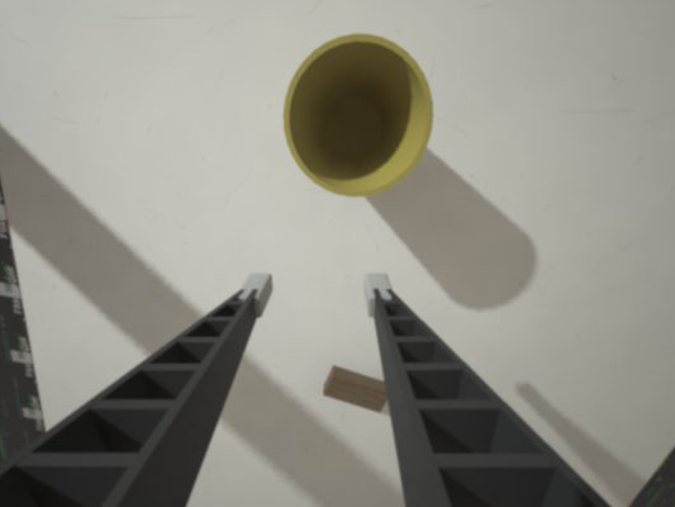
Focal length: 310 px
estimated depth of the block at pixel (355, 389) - 0.306 metres
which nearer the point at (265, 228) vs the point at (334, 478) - The point at (265, 228)
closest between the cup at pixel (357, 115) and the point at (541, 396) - The cup at pixel (357, 115)
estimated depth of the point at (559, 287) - 0.282 metres
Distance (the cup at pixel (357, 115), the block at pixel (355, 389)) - 0.251 metres
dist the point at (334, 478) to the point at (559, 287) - 0.330 metres
